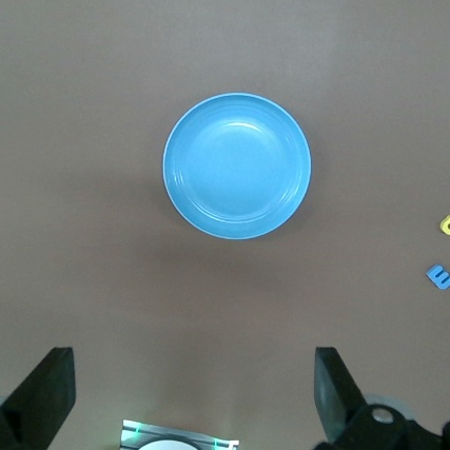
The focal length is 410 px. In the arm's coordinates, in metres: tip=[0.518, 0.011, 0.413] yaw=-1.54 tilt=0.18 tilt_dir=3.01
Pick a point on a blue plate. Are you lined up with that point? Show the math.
Blue plate: pixel (237, 162)
Spot straight below the gripper: (222, 167)
Offset right in the picture ≈ 0.020 m
Offset up in the picture ≈ 0.006 m
Picture right, in the arm's axes = (cos(yaw), sin(yaw)) = (cos(-1.54), sin(-1.54)) = (0.031, -1.000)
Picture up, in the arm's axes = (-sin(yaw), cos(yaw)) = (1.000, 0.031)
Move = offset right * picture right + offset up * picture up = 0.020 * (0.031, -1.000) + 0.006 * (1.000, 0.031) = (0.007, -0.020) m
Goal = tip + move = (0.518, 0.011) + (0.007, -0.020) = (0.525, -0.009) m
Length of the move = sqrt(0.007^2 + (-0.020)^2) = 0.021 m
Lined up (within 0.02 m)? 0.021 >= 0.02, so no
